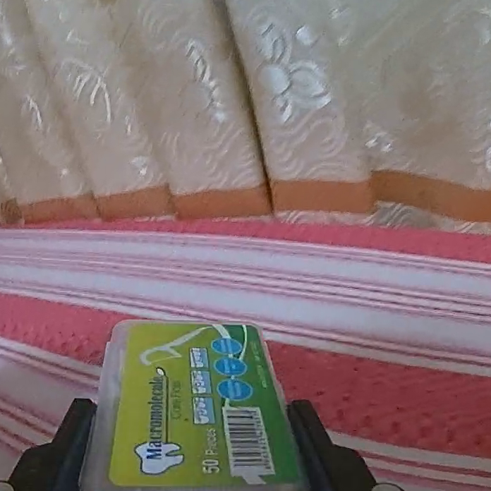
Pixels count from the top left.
The width of the green label is 4.2 centimeters.
